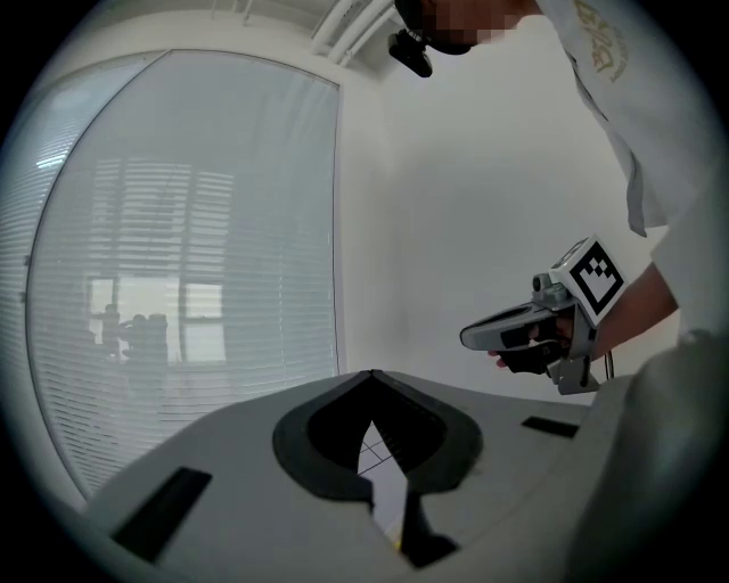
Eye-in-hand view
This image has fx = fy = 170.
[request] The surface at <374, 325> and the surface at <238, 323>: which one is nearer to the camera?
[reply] the surface at <238, 323>
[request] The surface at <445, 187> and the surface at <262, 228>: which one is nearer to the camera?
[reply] the surface at <262, 228>
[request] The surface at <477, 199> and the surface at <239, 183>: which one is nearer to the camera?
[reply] the surface at <239, 183>
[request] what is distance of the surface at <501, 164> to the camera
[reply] 395 mm
